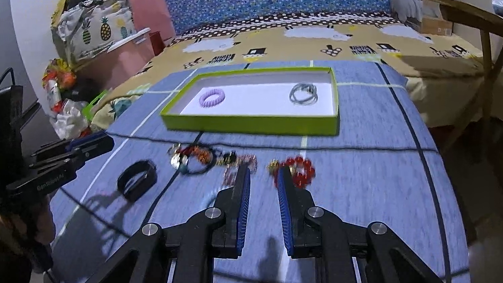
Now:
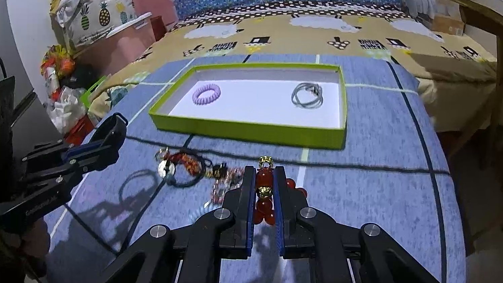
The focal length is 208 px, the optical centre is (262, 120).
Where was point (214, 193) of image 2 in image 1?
[226, 177]
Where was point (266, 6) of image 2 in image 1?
[260, 19]
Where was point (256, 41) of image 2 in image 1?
[253, 52]
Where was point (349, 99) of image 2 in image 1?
[341, 96]
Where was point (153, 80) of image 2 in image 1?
[158, 88]
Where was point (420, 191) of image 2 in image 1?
[410, 166]
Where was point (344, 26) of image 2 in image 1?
[336, 35]
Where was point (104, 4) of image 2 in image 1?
[105, 19]
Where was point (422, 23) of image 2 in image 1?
[411, 27]
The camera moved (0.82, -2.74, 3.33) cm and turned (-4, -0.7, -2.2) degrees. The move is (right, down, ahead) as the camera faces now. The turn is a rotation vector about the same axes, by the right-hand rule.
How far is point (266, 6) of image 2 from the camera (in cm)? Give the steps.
Same point in image 1: (260, 19)
Lens distortion: too large to triangulate
Estimated depth ≈ 121.3 cm
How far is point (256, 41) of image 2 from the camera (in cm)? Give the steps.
Same point in image 1: (253, 52)
Lens distortion: small
Without the rotation = (253, 52) rotated by (4, 0.7, 2.2) degrees = (258, 35)
Parallax in y = 35 - 41 = -6 px, too small to triangulate
Estimated depth ≈ 74.1 cm
